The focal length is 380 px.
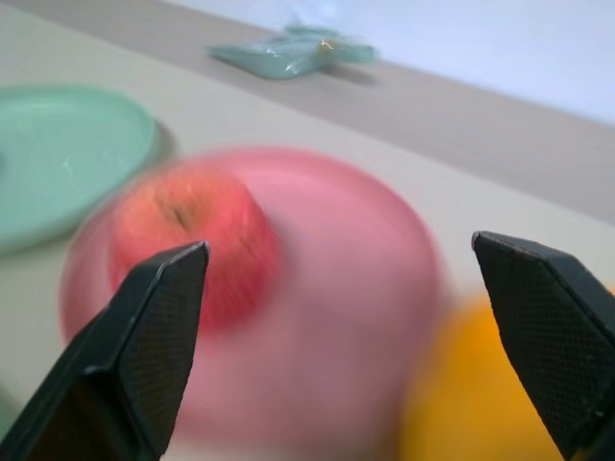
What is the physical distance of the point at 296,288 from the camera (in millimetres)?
198

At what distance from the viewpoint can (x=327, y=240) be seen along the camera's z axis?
0.23 metres

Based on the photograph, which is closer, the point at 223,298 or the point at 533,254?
the point at 533,254

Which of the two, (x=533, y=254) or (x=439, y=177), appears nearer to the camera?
(x=533, y=254)

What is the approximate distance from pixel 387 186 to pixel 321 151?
3.11 inches

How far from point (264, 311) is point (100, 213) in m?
0.12

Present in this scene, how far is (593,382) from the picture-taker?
61mm

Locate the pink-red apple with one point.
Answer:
[188, 240]

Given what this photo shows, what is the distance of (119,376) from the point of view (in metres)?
0.06

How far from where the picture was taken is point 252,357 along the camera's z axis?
0.556 ft

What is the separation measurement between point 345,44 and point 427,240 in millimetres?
326

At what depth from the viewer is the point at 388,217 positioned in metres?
0.24

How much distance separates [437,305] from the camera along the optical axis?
0.19 metres

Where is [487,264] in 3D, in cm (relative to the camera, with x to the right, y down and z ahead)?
(4.7, 0.9, 9.6)

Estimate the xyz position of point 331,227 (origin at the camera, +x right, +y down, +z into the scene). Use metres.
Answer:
(0.018, -0.002, 0.237)

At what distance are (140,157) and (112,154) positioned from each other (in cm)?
2.3

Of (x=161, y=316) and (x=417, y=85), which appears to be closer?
(x=161, y=316)

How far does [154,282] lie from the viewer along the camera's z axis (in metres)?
0.07
